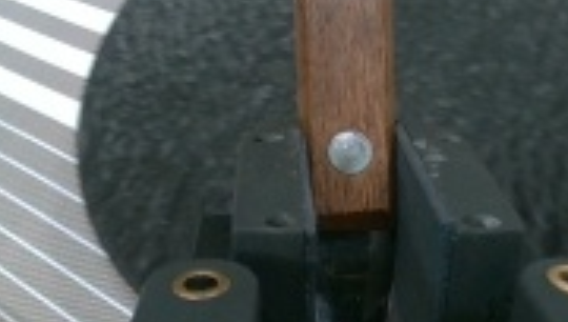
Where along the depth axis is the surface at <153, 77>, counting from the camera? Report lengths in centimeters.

It's about 26.7 centimeters away.

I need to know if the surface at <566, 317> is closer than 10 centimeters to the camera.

Yes.

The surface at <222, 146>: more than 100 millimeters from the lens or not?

Yes.

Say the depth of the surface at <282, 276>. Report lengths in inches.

I'd estimate 3.0 inches.

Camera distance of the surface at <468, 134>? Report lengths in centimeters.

That's 21.9 centimeters.

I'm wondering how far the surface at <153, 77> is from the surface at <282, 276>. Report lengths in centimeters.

About 20.2 centimeters, straight-line.

